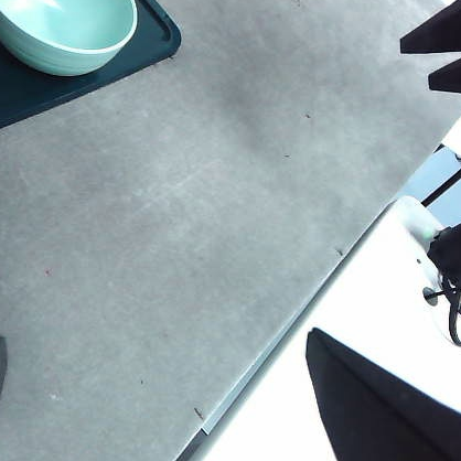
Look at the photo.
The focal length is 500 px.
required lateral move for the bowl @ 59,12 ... left
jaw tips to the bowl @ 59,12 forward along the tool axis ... 37.0 cm
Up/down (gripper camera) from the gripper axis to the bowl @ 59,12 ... up
